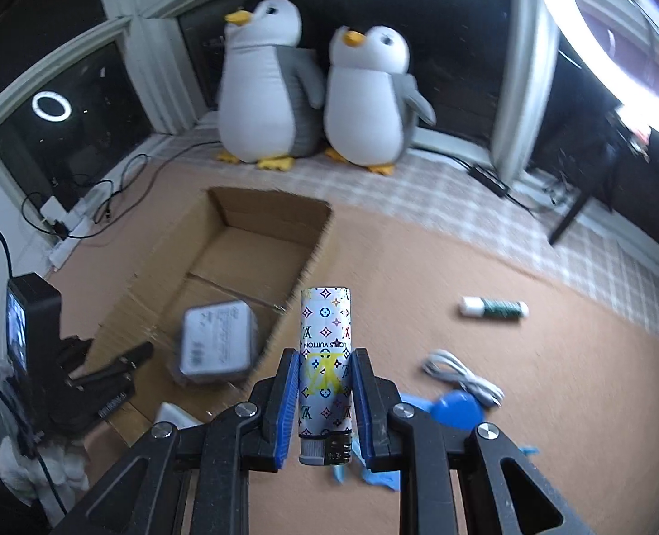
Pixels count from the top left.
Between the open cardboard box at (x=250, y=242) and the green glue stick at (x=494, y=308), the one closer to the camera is the green glue stick.
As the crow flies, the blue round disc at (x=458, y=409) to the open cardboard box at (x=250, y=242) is twenty-seven centimetres.
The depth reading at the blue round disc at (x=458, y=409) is eighteen centimetres.
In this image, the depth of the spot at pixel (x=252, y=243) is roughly thirty-one centimetres.
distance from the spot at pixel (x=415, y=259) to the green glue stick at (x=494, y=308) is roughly ten centimetres
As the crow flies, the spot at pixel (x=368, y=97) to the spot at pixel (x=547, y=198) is thirty-one centimetres.
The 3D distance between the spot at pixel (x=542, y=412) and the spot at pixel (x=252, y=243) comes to thirty-five centimetres.
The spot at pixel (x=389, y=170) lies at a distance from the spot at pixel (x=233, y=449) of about thirty-eight centimetres.
